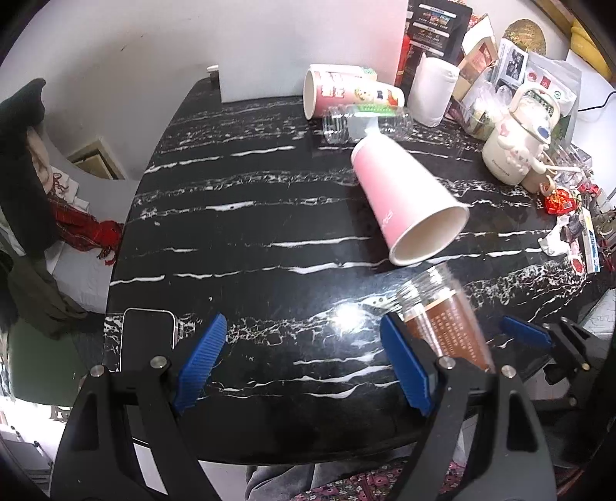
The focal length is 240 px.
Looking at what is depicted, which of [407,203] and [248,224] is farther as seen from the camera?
[248,224]

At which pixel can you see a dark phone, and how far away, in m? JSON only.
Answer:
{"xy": [146, 339], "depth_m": 0.185}

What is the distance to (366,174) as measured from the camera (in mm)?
237

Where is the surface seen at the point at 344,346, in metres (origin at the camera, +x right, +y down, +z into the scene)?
(0.037, 0.089, 0.198)

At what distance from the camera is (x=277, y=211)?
26.7 cm

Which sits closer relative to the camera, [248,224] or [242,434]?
[242,434]

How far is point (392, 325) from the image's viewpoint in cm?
10.4

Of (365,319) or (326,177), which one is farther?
(326,177)

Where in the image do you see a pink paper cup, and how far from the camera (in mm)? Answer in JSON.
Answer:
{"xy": [408, 200], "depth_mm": 183}

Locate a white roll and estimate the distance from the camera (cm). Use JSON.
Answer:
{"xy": [433, 94], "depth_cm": 31.6}

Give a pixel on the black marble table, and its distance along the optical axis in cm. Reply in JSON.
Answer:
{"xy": [250, 247], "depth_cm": 24.5}

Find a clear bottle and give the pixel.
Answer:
(366, 123)

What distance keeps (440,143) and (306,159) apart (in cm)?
25.3

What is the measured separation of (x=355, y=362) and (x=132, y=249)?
28.6 cm

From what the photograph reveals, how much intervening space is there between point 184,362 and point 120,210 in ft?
2.666

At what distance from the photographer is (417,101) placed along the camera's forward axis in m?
0.353

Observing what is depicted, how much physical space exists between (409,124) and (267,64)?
283mm

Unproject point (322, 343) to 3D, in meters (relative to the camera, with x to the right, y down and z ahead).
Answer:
(0.017, 0.087, 0.199)

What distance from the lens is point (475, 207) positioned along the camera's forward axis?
27.8 cm

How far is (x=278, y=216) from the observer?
264 mm

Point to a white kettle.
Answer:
[516,154]

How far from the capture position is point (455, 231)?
0.684ft

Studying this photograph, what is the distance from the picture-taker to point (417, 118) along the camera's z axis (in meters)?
0.374
